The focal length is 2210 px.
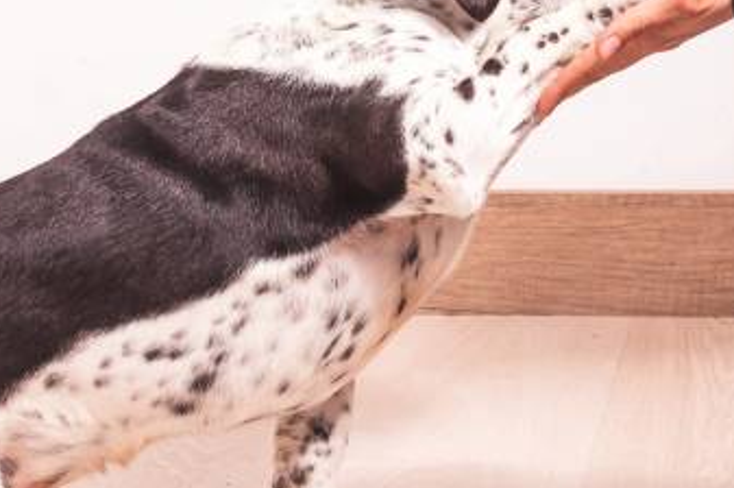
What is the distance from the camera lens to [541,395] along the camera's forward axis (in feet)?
11.4

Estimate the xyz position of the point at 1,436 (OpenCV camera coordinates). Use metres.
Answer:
(-0.44, 0.23, 2.70)

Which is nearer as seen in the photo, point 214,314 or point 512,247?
point 214,314

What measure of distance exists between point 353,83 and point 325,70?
47 millimetres

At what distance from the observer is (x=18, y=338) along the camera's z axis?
2670 mm

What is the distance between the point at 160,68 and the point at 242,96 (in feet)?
4.14

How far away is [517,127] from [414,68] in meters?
0.14

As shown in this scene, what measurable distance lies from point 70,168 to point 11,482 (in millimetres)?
391

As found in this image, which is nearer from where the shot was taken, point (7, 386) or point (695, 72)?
point (7, 386)

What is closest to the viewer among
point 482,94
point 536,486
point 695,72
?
point 482,94

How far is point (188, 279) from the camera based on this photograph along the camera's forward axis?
2.65 meters

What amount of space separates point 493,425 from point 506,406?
0.27 feet

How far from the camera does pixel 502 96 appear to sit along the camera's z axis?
2562 mm

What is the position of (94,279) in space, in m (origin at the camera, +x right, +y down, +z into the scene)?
(-0.32, 0.04, 2.66)

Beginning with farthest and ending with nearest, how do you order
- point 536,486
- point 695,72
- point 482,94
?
point 695,72, point 536,486, point 482,94

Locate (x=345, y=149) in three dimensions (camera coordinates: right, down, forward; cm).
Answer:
(-3, -11, 261)

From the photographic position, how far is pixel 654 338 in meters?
3.72

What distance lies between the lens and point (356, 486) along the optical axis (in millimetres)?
3130

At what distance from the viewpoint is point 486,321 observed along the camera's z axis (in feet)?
12.8

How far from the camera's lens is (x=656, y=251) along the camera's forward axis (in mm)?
3824

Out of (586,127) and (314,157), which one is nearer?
(314,157)

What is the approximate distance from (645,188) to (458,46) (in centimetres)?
121

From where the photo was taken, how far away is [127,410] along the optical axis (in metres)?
2.70
